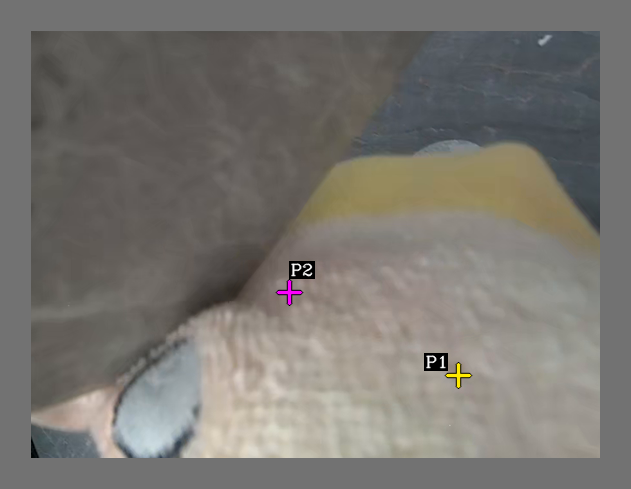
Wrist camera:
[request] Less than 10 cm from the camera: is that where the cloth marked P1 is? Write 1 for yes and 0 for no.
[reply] 1
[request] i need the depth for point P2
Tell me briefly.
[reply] 6.6 cm from the camera.
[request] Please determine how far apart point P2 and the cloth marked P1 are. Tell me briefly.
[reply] It comes to 2.2 cm.
